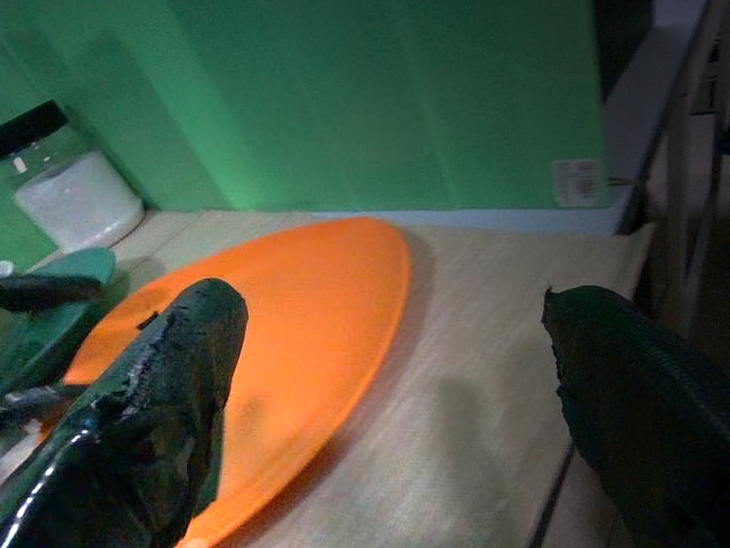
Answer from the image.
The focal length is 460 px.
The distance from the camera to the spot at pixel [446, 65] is 223mm.
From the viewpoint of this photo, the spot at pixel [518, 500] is 140mm away.
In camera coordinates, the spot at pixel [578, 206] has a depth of 232mm.
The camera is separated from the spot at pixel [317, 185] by 349mm.
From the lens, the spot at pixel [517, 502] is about 140mm away.
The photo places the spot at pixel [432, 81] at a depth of 233mm.
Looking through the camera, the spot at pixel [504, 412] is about 163mm away.
